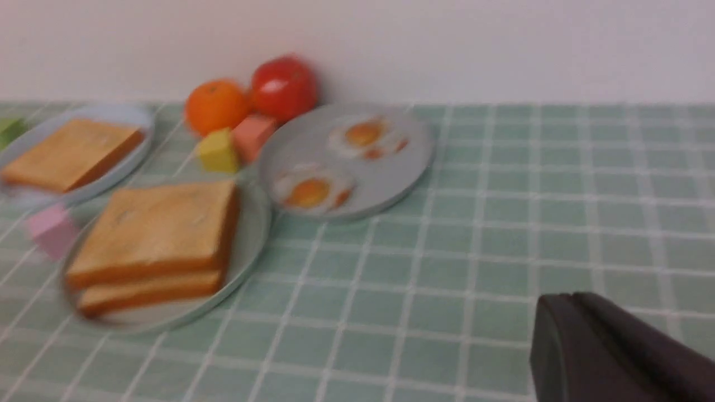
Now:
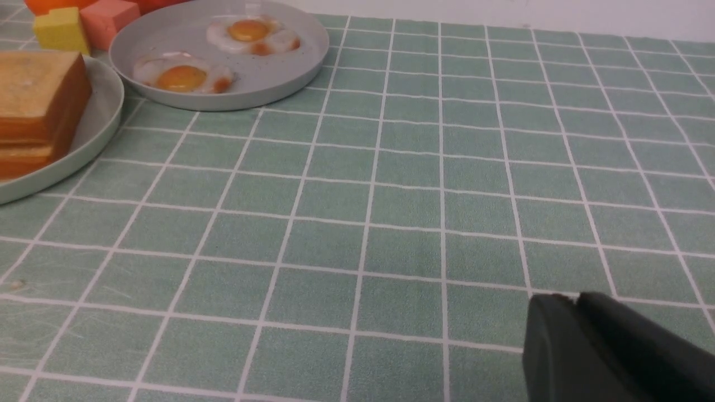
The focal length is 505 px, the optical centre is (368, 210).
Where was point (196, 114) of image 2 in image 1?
[325, 224]
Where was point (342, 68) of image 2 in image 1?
[445, 166]
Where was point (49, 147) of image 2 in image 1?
[215, 274]
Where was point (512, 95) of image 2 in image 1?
[610, 188]
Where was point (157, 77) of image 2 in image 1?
[292, 192]
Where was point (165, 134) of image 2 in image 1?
[300, 247]
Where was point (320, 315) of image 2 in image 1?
out of view
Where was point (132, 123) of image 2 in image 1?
[274, 236]
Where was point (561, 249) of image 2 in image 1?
hidden
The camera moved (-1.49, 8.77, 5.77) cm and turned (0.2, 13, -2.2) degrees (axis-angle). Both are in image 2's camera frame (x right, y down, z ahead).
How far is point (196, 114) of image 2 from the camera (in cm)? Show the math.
Match in image 1: (325, 224)
Lens distortion: small
Corrected for the turn = (325, 224) rotated by (-0.2, -13, 2.2) degrees = (205, 222)
Disparity in y = 222 - 114 = 108 px
Pixels from centre = 222 - 210 = 12 px
Depth = (focal length · move down - pixels from centre · move ahead) / disparity = (505 · 8.77 - 12 · 5.77) / 108 = (4428.85 - 69.24) / 108 = 4359.61 / 108 = 40.4 cm
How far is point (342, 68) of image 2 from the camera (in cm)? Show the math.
Match in image 1: (445, 166)
Lens distortion: small
Corrected for the turn = (445, 166) rotated by (-0.2, -13, 2.2) degrees = (331, 169)
Disparity in y = 169 - 68 = 101 px
Pixels from centre = 169 - 210 = -41 px
Depth = (focal length · move down - pixels from centre · move ahead) / disparity = (505 · 8.77 - (-41) · 5.77) / 101 = (4428.85 - (-236.57)) / 101 = 4665.42 / 101 = 46.2 cm
